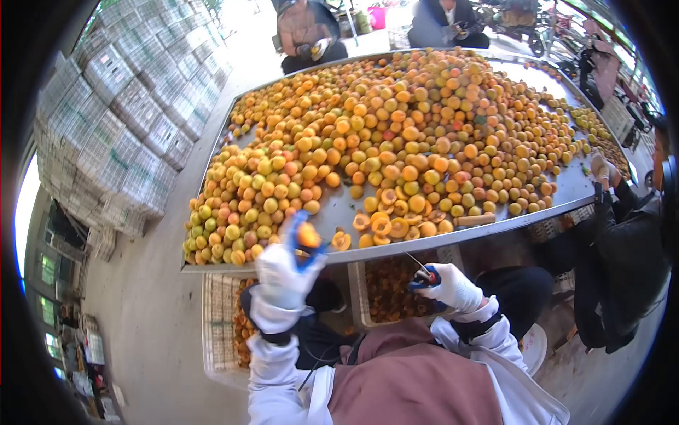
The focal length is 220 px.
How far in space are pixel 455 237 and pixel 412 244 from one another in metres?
0.107

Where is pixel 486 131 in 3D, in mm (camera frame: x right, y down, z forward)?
(445, -258, 561)

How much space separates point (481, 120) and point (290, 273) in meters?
0.732

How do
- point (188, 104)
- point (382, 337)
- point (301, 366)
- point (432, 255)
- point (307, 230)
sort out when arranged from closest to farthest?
1. point (307, 230)
2. point (301, 366)
3. point (382, 337)
4. point (432, 255)
5. point (188, 104)

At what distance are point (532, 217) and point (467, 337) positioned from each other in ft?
1.193

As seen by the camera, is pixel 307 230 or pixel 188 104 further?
pixel 188 104

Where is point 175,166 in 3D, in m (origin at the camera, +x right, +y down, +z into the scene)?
(-1.638, -0.434, 1.541)

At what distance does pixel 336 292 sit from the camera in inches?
32.44

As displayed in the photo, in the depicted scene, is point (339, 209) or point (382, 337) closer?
point (382, 337)

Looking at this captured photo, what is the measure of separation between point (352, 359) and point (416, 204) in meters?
0.416

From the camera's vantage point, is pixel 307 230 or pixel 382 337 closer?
pixel 307 230

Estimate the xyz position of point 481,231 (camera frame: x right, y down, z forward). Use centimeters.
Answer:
(32.2, 4.7, 45.2)

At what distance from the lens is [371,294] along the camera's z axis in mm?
837

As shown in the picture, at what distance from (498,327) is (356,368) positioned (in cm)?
26.6

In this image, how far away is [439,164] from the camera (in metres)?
0.545

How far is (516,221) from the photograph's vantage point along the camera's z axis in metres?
0.429

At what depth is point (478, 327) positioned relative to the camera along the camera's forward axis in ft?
1.043

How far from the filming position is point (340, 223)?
23.88 inches

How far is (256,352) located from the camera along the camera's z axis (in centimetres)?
27.9

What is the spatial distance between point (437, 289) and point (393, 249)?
0.159 meters

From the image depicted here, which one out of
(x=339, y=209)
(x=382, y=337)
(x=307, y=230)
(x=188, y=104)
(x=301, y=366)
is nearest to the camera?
(x=307, y=230)

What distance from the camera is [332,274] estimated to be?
820 millimetres

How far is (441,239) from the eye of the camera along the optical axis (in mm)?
474
